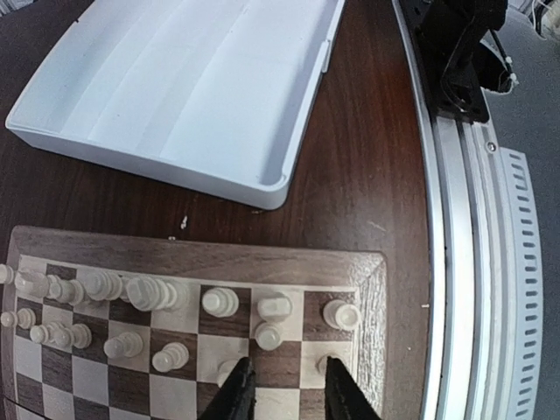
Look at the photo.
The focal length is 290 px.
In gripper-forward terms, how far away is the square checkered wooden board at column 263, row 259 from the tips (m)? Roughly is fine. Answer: around 0.08 meters
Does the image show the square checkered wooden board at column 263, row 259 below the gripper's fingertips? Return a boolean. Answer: false
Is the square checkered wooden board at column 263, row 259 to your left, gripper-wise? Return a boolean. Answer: true
